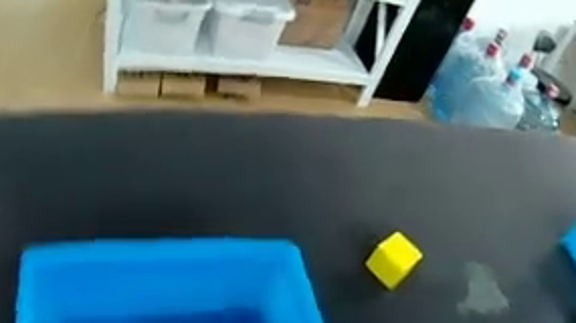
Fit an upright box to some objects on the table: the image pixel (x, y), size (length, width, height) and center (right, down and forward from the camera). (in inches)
- yellow cube: [397, 257]; [1.3, 1.2, 1.1]; [3.5, 3.4, 13.7] in

